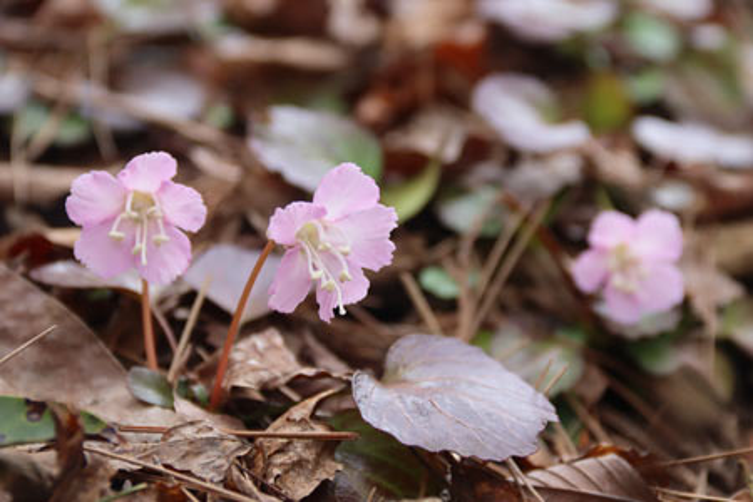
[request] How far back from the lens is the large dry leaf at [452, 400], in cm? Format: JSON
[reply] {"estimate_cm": 22.1}
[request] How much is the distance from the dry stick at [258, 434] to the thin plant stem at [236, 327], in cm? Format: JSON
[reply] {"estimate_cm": 2.2}
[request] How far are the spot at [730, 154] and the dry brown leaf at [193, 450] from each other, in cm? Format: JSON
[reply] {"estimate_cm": 22.0}
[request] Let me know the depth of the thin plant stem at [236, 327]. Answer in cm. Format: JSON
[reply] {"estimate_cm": 22.4}
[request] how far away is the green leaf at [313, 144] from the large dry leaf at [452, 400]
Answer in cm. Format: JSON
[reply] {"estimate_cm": 11.1}
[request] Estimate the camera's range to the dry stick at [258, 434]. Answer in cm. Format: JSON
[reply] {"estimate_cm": 21.8}
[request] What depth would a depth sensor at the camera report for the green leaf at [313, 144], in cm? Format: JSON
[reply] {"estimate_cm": 30.9}
